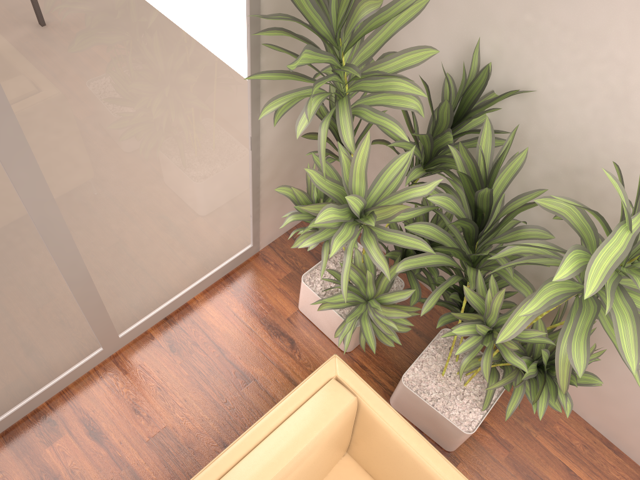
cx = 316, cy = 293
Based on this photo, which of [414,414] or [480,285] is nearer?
[480,285]

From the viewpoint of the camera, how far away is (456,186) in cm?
212

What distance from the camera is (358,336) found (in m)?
2.98

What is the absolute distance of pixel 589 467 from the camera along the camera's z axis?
289cm

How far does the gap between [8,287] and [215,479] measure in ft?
3.53

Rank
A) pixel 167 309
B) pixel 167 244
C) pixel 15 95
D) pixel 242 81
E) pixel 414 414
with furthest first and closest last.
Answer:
1. pixel 167 309
2. pixel 414 414
3. pixel 167 244
4. pixel 242 81
5. pixel 15 95

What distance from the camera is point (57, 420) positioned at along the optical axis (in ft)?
9.07

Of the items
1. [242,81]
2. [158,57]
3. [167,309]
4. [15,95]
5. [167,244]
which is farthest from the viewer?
[167,309]

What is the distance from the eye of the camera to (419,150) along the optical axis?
2361 mm

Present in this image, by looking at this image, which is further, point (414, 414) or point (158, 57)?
point (414, 414)

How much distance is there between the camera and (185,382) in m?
2.93

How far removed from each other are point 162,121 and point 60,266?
2.34 feet

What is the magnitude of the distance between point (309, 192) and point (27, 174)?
1.03 meters

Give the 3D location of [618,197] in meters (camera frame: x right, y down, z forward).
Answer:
(1.17, -0.37, 2.12)

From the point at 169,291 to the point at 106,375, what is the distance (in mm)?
547

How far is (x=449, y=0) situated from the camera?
85.2 inches

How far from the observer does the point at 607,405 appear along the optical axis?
112 inches

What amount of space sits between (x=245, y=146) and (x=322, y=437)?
1393 millimetres

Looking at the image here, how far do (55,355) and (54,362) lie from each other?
49mm

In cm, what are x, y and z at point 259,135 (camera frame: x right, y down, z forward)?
(-27, -75, 260)

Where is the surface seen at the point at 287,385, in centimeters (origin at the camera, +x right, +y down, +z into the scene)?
(-16, 49, 298)

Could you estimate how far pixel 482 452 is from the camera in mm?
2877

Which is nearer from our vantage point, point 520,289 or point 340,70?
point 340,70
